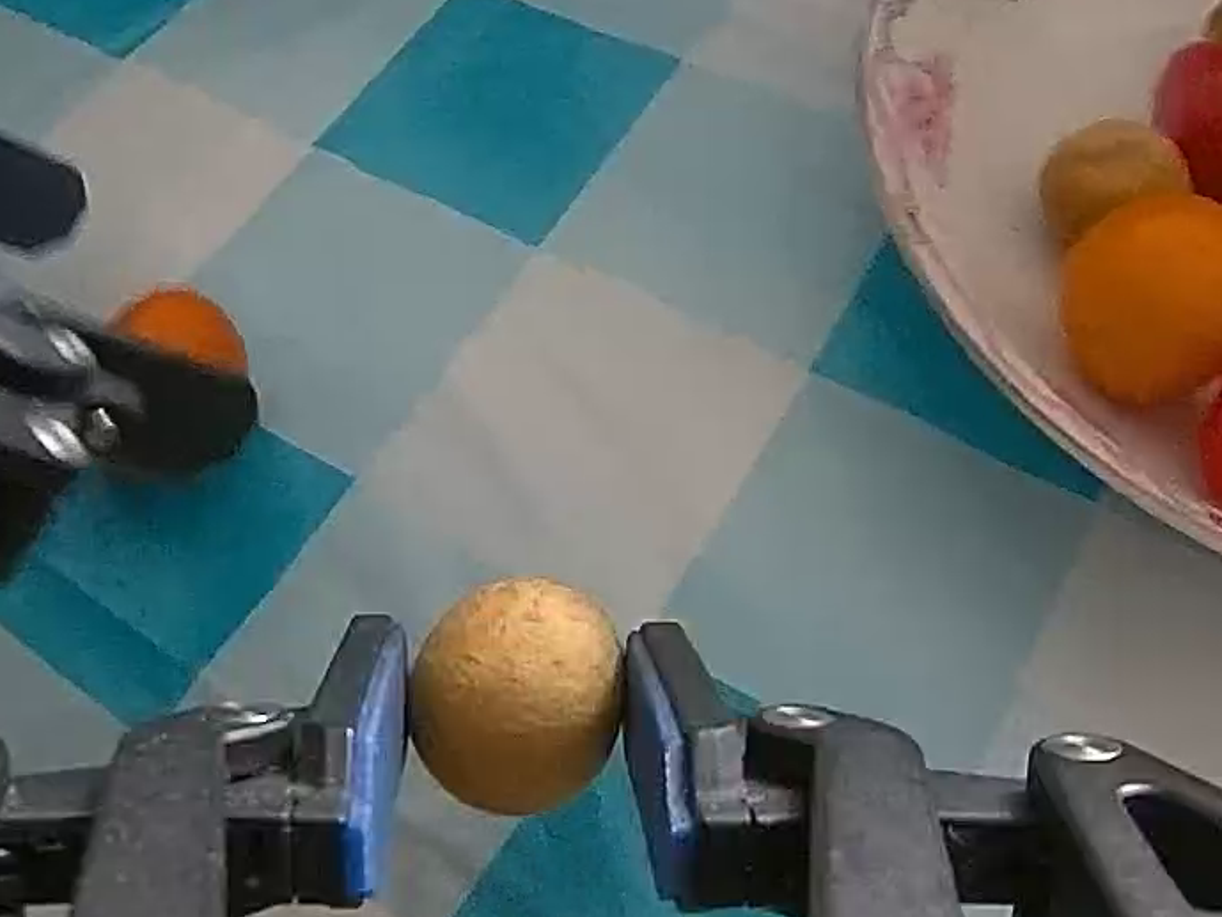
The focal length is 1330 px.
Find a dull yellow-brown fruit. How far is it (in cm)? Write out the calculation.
Pixel: (517, 719)
Edge pixels: (514, 577), (514, 818)
Apparent size = 818 − 577 = 241 px
True size ≈ 2.6 cm
Depth = focal length × true size / apparent size = 1330 × 2.6 / 241 = 14.3 cm
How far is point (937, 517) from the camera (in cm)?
20.5
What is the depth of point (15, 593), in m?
0.216
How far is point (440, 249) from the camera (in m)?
0.248
